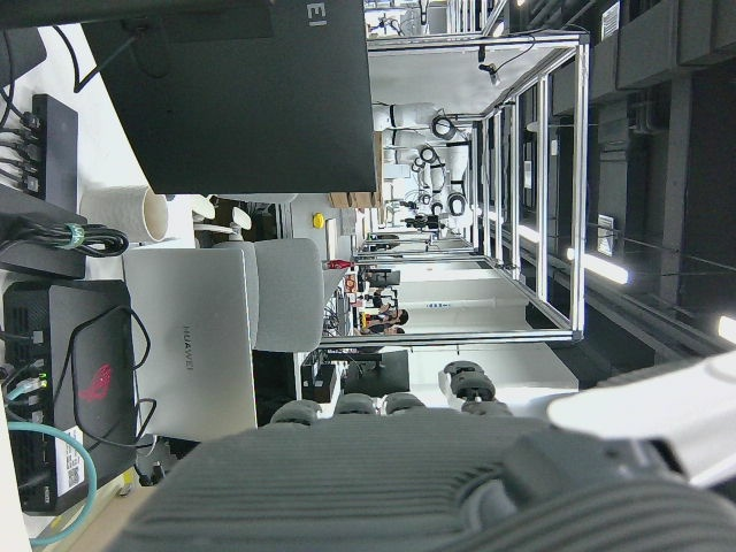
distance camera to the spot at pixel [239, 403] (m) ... 0.826
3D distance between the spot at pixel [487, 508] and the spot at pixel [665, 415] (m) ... 0.090
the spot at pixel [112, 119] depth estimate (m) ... 0.784
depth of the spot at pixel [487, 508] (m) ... 0.079
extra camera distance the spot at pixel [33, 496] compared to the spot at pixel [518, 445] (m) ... 0.493
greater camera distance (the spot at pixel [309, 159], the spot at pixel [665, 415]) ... spot at pixel [309, 159]
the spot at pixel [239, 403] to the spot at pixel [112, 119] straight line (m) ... 0.465
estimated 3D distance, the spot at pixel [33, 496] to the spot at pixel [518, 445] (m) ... 0.662
